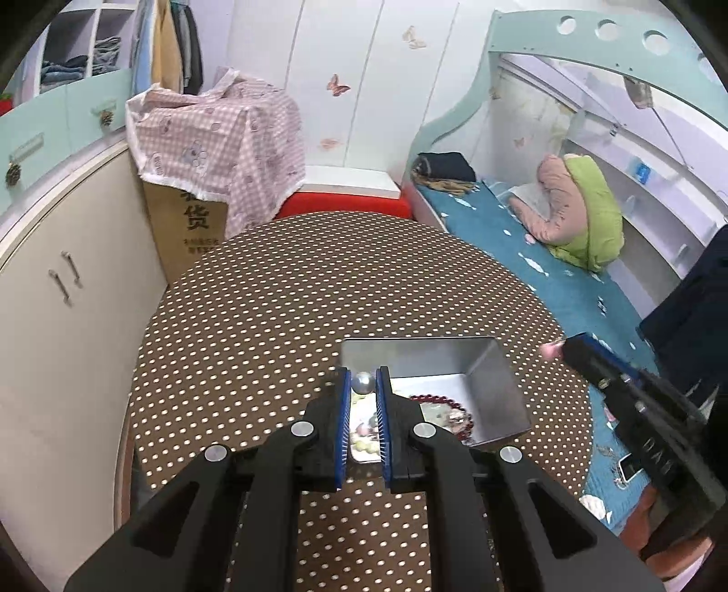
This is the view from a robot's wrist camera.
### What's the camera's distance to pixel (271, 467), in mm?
Roughly 60 mm.

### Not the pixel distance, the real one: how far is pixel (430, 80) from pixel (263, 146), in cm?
It comes to 108.6 cm.

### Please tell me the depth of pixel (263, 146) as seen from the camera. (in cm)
Close to 82.3 cm.

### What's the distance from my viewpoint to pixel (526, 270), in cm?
Roughly 105.5 cm.

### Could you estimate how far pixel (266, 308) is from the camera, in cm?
Its depth is about 30.3 cm.

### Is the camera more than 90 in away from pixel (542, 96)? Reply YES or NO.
NO

